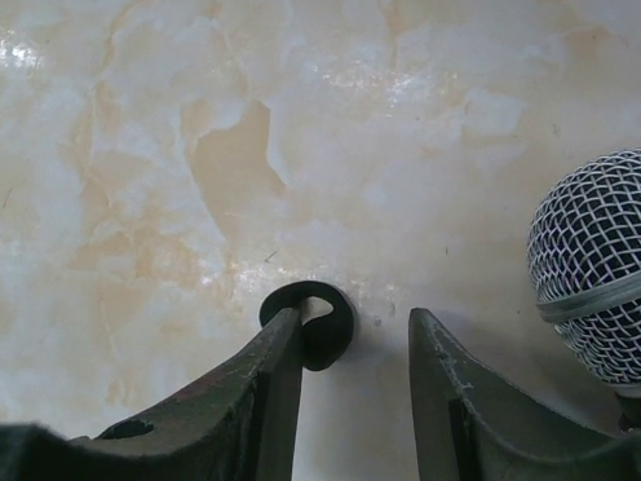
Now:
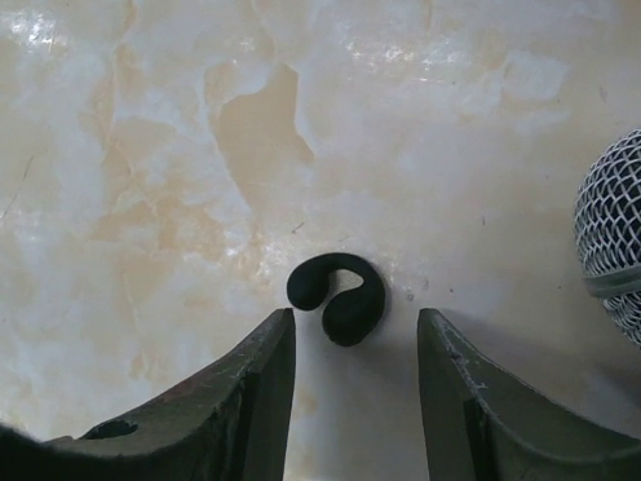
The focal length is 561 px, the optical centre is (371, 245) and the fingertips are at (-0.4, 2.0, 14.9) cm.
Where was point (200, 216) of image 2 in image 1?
[176, 245]
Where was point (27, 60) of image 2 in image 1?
[8, 94]
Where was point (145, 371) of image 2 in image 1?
[121, 397]
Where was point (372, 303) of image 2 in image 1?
[342, 328]
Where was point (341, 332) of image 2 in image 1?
[313, 357]
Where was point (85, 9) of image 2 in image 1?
[65, 46]
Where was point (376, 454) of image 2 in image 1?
[350, 471]
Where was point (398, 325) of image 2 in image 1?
[367, 348]
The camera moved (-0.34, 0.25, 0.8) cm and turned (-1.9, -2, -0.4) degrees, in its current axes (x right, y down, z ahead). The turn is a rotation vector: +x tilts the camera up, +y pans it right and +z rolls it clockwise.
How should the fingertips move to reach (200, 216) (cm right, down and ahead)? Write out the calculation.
Match in image 1: (176, 245)
Lens distortion: small
Corrected for the turn = (176, 245) rotated by (1.9, 2, 0.4) degrees = (198, 225)
Disparity in y = 225 - 216 = 9 px, too small to triangulate
Depth ≈ 16.9 cm
Right of the camera = (x - centre x) · depth / focal length = (200 - 371) · 16.9 / 561 = -5.2 cm
Down from the camera = (y - centre y) · depth / focal length = (216 - 245) · 16.9 / 561 = -0.9 cm
From the fingertips = (right, down, depth) - fingertips = (-5.2, -0.9, 16.9) - (-0.4, 2.0, 14.9) = (-4.8, -2.9, 2.0) cm
Would closing now pinch that exact spot? no
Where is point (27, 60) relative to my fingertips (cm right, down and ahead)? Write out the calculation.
Match in image 1: (8, 94)
Lens distortion: small
Corrected for the turn = (8, 94) rotated by (1.9, 2, 0.4) degrees = (33, 75)
Disparity in y = 75 - 60 = 15 px
Pixels from centre = 75 - 245 = -170 px
Depth = (focal length · move down - pixels from centre · move ahead) / disparity = (561 · 0.25 - (-170) · 0.8) / 15 = (140.25 - (-136)) / 15 = 276.25 / 15 = 18.4 cm
Right of the camera ≈ -11.4 cm
Down from the camera ≈ -6.2 cm
From the fingertips = (right, down, depth) - fingertips = (-11.4, -6.2, 18.4) - (-0.4, 2.0, 14.9) = (-11.0, -8.2, 3.5) cm
Would closing now pinch that exact spot? no
